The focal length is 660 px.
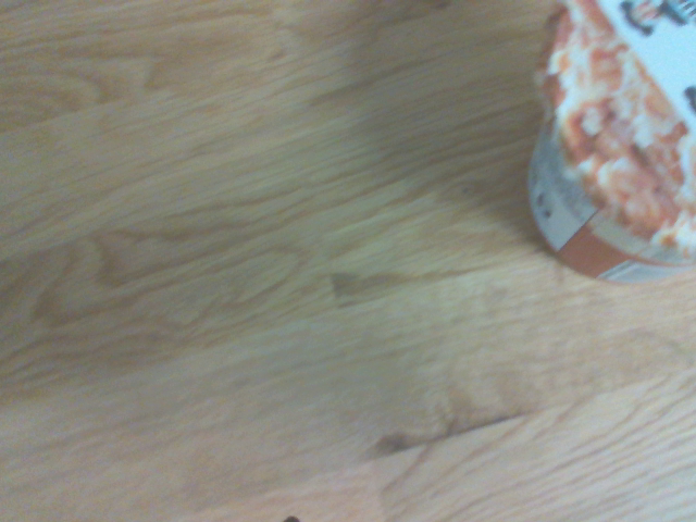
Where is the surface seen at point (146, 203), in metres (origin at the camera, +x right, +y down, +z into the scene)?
(-0.087, -0.022, 0.283)

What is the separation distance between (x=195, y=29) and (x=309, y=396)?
171 mm

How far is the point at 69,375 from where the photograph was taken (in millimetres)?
268

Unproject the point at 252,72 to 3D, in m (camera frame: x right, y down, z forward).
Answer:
(-0.043, -0.081, 0.294)

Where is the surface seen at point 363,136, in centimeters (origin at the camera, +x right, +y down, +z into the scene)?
(0.6, -5.1, 28.4)

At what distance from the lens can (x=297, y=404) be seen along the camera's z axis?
0.260m

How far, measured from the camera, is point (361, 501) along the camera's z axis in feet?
0.822

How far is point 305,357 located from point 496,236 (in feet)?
0.302

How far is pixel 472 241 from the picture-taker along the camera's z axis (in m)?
0.270

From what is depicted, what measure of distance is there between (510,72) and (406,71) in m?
0.045

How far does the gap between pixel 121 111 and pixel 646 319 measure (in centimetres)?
23.6

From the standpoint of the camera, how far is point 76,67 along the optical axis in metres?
0.300

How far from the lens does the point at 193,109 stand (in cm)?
29.1

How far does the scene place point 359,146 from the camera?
0.929 ft

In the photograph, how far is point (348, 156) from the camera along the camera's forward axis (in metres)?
0.282

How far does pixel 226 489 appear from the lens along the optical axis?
0.255 metres

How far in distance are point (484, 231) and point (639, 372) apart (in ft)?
0.262

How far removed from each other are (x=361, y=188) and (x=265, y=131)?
50mm
